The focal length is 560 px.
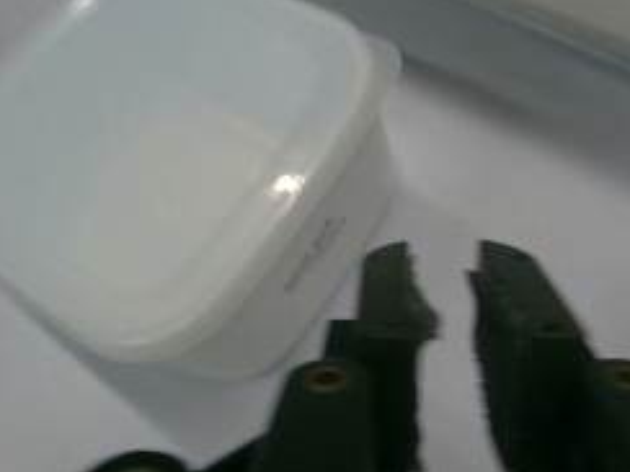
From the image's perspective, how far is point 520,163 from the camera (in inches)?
7.92

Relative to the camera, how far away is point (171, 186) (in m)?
0.157

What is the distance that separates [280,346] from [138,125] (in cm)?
8.2

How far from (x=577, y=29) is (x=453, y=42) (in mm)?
50

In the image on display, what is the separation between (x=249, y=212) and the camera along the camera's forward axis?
145 mm

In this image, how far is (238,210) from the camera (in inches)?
5.75

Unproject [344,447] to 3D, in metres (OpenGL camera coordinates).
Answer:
(0.003, -0.023, -0.061)

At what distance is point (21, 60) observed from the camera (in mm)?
198

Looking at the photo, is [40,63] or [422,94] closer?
[40,63]

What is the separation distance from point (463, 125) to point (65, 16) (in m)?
0.143

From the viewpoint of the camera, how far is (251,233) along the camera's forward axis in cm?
14.2

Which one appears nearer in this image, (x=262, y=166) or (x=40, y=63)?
(x=262, y=166)

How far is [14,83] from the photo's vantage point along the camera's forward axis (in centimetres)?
19.4

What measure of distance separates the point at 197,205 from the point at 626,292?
0.444 feet

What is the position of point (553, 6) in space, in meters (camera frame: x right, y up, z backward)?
(0.092, 0.089, -0.208)

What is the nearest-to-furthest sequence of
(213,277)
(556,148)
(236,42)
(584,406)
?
(584,406) < (213,277) < (236,42) < (556,148)

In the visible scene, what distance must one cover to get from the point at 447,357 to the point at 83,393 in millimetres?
133

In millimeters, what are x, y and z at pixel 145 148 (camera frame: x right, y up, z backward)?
(-46, 24, -166)

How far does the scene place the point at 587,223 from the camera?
0.604 feet

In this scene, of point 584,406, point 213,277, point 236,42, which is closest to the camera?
point 584,406

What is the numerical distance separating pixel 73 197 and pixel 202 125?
4.1 centimetres

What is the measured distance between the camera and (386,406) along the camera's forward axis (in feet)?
0.262
